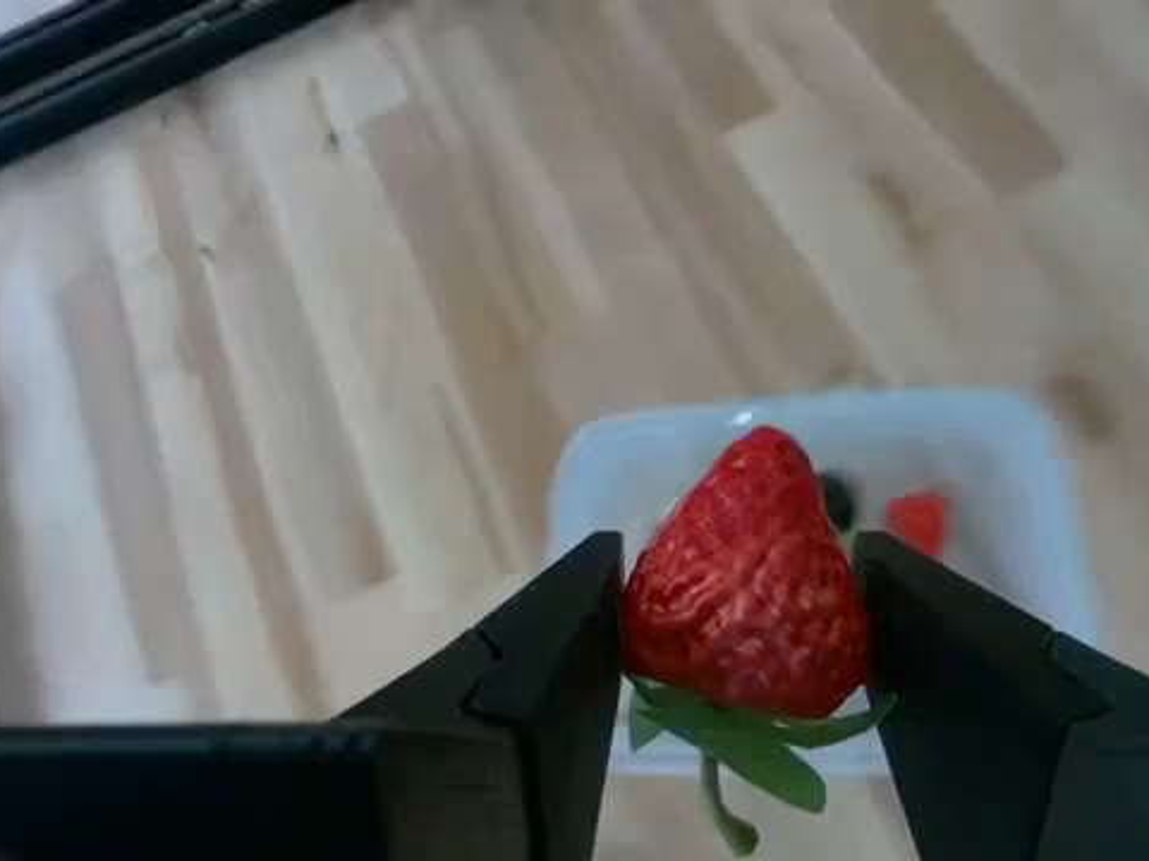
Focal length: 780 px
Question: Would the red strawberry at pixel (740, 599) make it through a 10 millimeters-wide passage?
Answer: no

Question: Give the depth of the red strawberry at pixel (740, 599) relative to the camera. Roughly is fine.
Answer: 4 inches or so.

